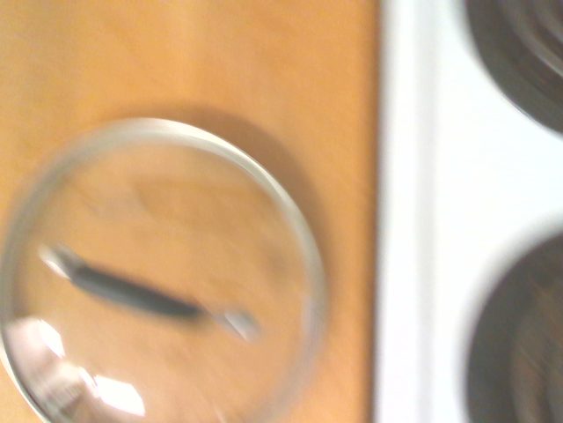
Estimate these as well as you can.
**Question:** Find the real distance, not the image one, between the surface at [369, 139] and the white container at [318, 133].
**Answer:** not visible

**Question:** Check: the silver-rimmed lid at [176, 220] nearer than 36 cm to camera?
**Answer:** yes

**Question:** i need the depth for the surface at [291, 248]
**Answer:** 26.8 cm

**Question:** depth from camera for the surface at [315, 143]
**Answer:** 27.4 cm

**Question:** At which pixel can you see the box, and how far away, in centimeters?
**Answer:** not in frame

